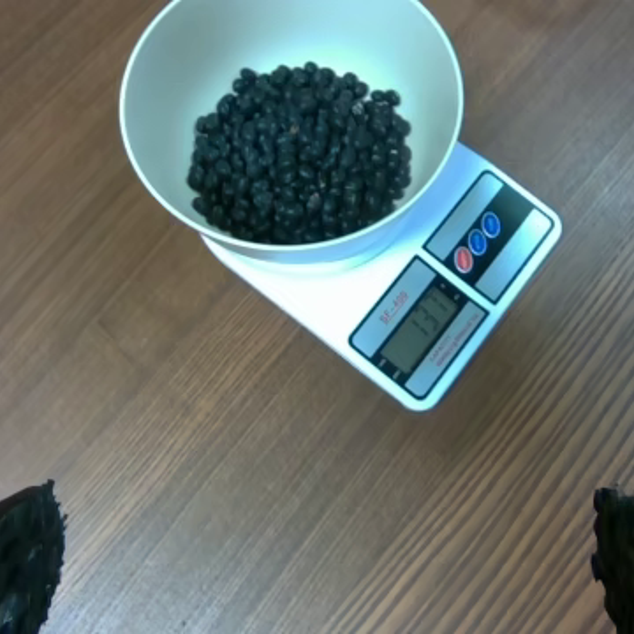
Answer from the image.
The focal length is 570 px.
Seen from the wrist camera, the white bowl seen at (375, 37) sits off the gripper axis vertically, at 73 millimeters up.
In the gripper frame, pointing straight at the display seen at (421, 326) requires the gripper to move down.
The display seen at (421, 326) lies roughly 244 millimeters from the fingertips.
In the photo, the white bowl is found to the right of the gripper.
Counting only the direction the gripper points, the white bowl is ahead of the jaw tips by 291 millimeters.
